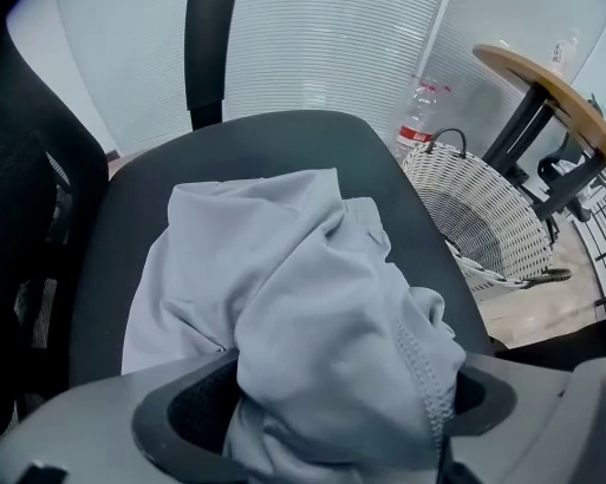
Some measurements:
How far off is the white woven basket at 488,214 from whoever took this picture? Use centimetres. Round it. 38 cm
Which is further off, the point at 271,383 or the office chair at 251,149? the office chair at 251,149
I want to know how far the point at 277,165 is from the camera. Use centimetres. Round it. 19 cm
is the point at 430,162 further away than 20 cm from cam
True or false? true
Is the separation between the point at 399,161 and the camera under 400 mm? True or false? false
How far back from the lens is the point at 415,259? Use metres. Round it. 0.14 m
